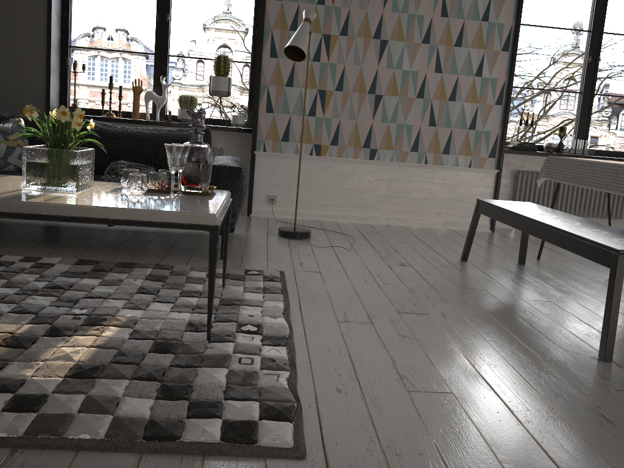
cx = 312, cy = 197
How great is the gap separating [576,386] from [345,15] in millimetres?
3713

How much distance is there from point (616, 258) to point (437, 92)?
2.99 metres

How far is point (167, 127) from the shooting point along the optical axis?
5077 millimetres

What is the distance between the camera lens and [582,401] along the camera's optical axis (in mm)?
1843

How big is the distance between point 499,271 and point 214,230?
2312mm

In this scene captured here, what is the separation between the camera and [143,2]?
111 feet

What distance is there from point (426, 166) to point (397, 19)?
1.35 m

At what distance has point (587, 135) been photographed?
532 cm

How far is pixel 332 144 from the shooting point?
16.2 ft

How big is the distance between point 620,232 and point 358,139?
262cm

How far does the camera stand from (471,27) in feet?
16.1

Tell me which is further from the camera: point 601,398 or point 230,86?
point 230,86

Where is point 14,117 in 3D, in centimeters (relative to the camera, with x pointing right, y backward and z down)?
(-204, -370, -54)

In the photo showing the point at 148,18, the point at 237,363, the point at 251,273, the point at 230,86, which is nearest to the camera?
the point at 237,363

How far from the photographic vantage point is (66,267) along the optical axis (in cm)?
286

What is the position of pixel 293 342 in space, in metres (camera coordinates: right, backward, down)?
(-0.07, -2.11, 0.57)

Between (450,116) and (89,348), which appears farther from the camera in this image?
(450,116)

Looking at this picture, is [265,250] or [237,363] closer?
[237,363]

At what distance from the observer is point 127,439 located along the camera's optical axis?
139 centimetres

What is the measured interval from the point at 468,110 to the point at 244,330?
3581 mm

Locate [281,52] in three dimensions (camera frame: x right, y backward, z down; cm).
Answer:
(-27, -479, -129)

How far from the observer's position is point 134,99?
15.8 feet

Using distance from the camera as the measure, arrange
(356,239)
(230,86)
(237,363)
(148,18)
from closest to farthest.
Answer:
(237,363), (356,239), (230,86), (148,18)
